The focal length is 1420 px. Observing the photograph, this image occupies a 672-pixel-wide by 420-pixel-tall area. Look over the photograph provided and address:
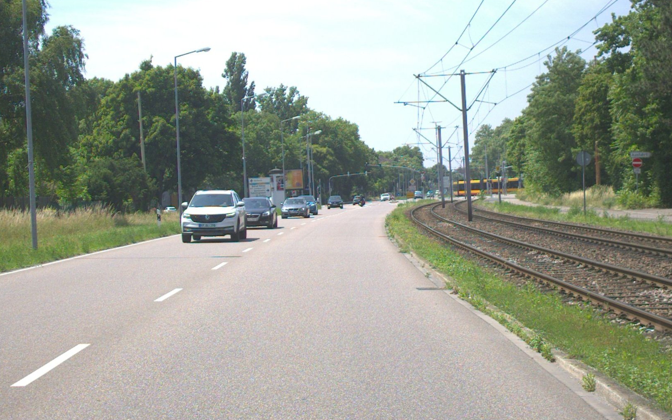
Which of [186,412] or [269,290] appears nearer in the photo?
[186,412]

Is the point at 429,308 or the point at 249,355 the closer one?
the point at 249,355

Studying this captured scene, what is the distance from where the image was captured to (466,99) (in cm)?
6936

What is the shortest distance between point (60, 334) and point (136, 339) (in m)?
0.96

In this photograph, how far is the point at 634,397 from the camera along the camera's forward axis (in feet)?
32.2

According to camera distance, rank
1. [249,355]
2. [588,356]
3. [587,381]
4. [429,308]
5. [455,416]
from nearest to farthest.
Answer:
[455,416], [587,381], [588,356], [249,355], [429,308]

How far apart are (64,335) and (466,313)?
5.13 metres

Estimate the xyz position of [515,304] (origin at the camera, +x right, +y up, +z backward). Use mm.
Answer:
(2232, -1168, -17644)

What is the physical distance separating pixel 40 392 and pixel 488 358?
4.08m

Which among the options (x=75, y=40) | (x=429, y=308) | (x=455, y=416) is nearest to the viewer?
(x=455, y=416)

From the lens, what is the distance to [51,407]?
9.91m

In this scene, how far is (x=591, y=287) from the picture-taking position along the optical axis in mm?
21808

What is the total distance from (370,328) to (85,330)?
3125 mm

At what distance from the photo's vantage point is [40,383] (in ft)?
36.9

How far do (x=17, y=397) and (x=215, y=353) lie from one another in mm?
2908

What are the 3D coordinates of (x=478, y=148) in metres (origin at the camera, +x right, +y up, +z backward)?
(6.99, 2.97, -69.34)

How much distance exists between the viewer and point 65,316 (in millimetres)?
17453

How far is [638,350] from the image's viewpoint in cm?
1250

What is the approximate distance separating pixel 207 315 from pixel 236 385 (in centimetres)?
637

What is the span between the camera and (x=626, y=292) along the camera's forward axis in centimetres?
2075

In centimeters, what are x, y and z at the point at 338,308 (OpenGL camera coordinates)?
(3, -126, -1825)

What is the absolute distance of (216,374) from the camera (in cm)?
1171

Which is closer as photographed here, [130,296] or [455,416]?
[455,416]
